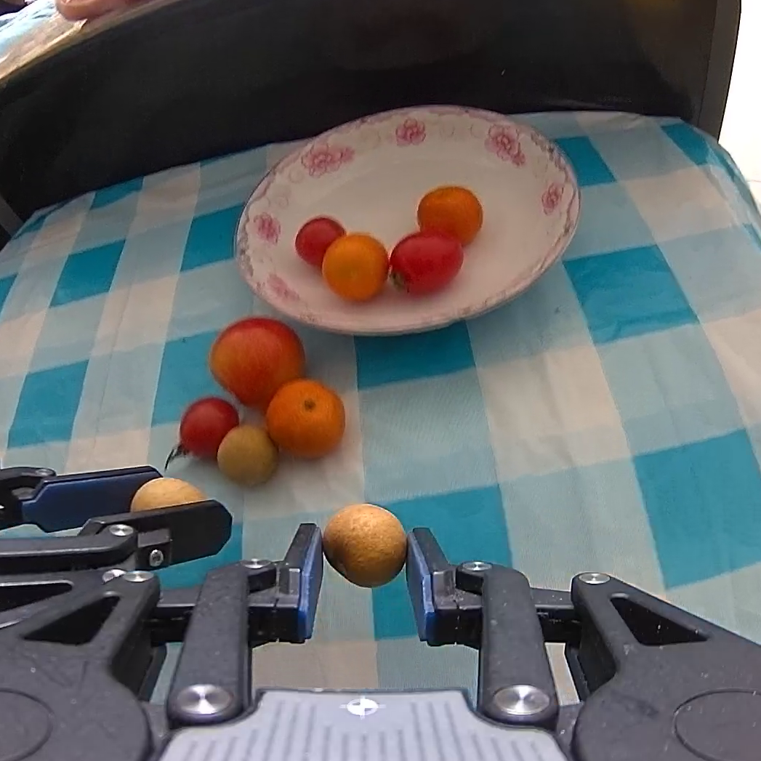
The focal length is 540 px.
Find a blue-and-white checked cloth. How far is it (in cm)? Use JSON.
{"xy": [640, 421], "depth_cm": 20.3}
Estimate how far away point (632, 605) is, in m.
0.08
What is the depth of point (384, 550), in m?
0.13
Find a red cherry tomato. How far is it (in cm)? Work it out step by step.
Position in the image: (427, 261)
Edge pixels: (389, 262), (462, 262)
Size in pixels = 462 - 389 = 73 px
Real size ~ 3.4 cm
Depth = focal length * real size / size in pixels = 540 * 3.4 / 73 = 25.2 cm
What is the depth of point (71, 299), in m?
0.34
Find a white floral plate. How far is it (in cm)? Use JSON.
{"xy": [365, 172], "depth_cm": 31.2}
